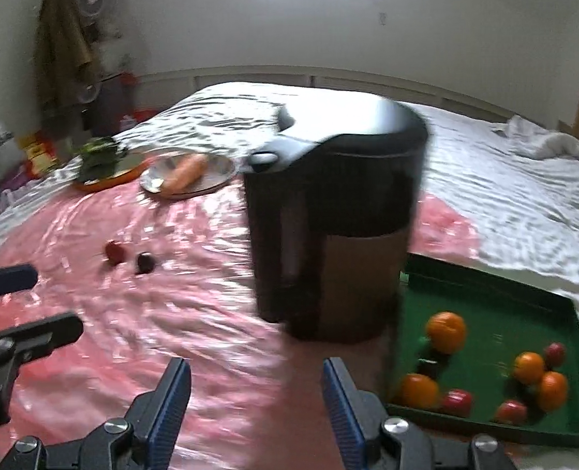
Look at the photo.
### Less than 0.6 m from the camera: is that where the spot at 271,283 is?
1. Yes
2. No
1.

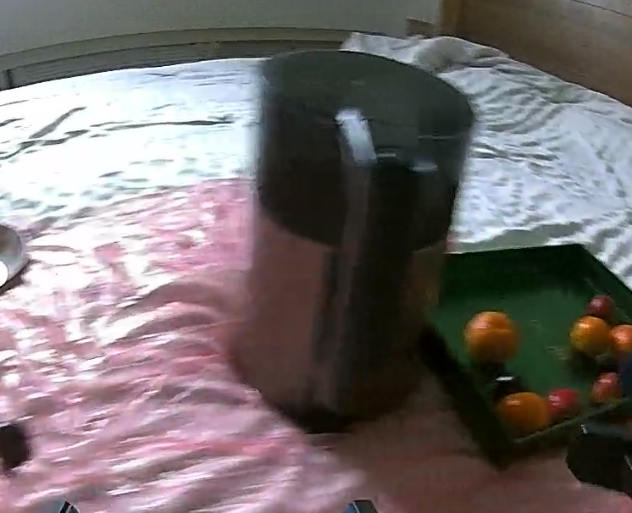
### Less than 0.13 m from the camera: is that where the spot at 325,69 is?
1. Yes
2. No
2.

